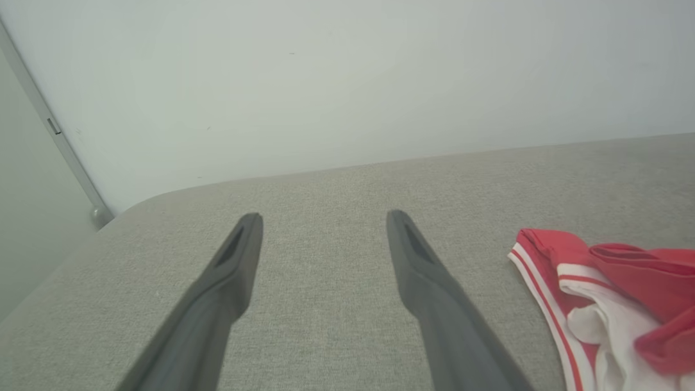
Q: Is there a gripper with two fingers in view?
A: Yes, two gripper fingers are in view.
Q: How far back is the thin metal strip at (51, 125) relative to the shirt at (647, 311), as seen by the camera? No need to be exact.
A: 48 cm
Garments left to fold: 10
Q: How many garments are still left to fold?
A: 10 garments
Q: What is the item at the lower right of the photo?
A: It is a crumpled red and white piece of clothing.
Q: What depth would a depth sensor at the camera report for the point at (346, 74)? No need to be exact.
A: 60 cm
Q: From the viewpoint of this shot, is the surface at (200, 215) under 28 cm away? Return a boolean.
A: false
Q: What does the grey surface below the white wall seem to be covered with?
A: Woven fabric
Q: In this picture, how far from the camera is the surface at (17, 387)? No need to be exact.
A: 22 cm
